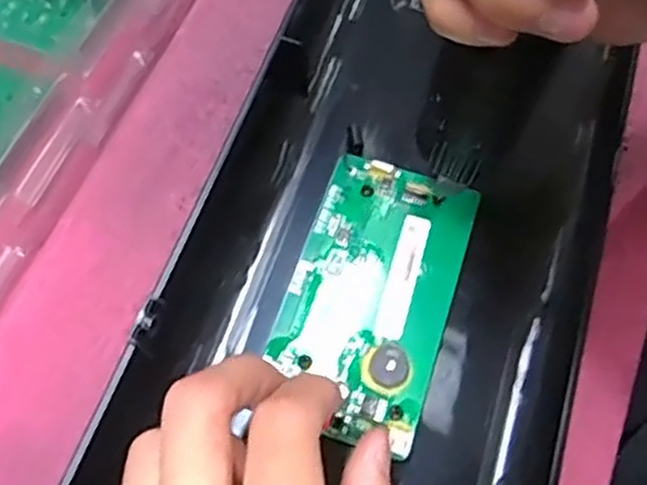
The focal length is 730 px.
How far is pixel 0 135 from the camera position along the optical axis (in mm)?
308

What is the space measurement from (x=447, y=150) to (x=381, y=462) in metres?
0.145

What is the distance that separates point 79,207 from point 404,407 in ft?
0.496

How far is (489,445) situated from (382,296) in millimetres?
66

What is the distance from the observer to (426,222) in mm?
287

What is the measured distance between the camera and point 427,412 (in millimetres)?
269

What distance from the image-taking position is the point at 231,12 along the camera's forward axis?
34.2 centimetres

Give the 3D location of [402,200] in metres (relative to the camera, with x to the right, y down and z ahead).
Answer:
(0.032, -0.017, 0.291)

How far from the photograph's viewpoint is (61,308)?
29.0cm

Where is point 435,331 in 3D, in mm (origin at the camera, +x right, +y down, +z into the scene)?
(42, 32, 273)

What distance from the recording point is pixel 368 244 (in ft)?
0.941

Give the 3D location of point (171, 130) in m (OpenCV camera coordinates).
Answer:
(-0.065, -0.050, 0.321)

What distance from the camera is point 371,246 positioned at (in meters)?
0.286

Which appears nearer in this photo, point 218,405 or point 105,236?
point 218,405

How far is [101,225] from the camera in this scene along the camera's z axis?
301mm

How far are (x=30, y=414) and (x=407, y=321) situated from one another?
0.139 metres

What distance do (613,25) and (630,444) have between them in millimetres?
310

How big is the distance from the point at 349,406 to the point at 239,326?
0.051 metres

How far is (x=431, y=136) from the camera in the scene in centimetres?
31.5
